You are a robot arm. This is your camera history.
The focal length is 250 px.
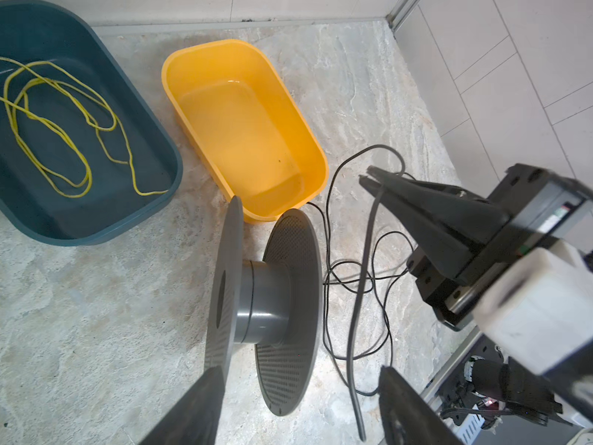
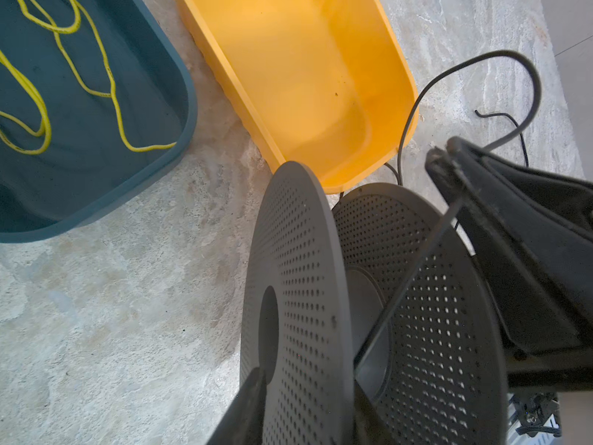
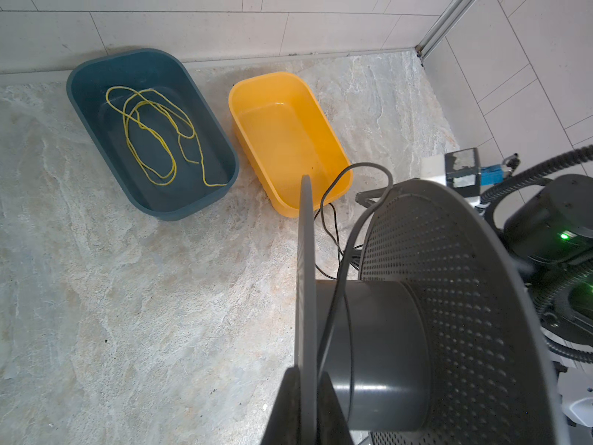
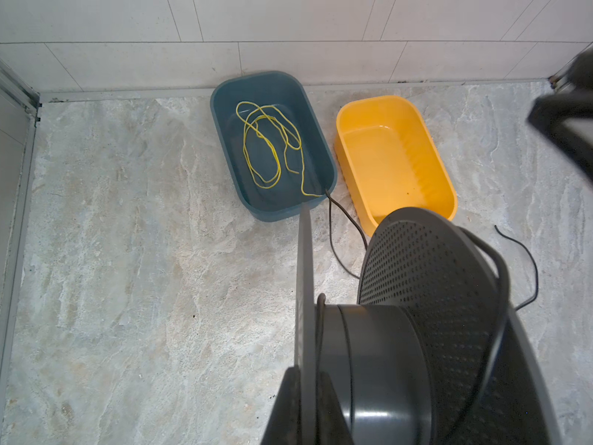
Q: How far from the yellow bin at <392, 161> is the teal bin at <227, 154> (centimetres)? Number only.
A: 31.7
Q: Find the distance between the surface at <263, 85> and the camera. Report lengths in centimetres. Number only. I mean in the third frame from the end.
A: 26.4
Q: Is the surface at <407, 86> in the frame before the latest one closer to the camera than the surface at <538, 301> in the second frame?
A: no
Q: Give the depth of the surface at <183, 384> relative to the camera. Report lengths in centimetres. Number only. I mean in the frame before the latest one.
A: 35.5
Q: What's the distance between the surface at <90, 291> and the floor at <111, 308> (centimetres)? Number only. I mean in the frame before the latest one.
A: 3.6
